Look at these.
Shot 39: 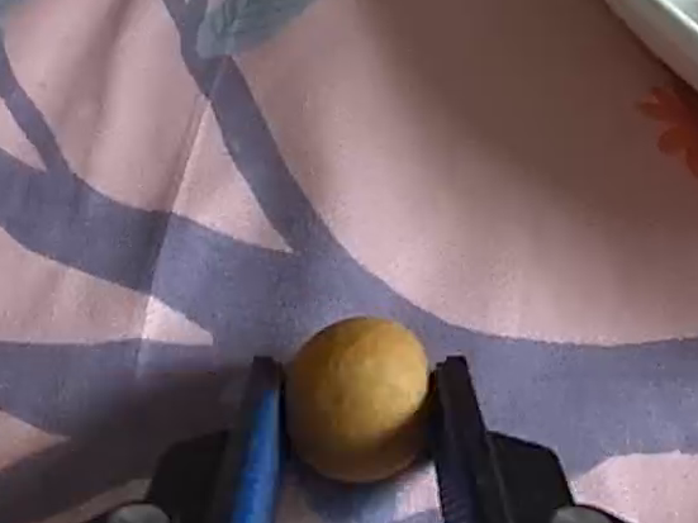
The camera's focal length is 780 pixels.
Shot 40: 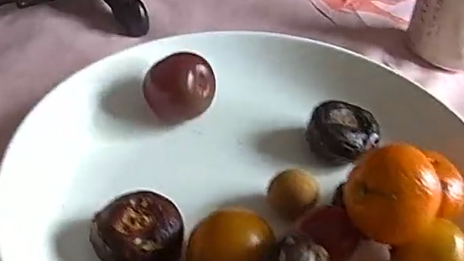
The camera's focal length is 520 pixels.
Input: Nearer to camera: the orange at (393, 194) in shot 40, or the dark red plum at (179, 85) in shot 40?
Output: The orange.
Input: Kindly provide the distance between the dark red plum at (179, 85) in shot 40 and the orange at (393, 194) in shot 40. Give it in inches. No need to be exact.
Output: About 5 in.
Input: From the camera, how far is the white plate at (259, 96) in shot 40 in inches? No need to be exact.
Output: About 12 in.
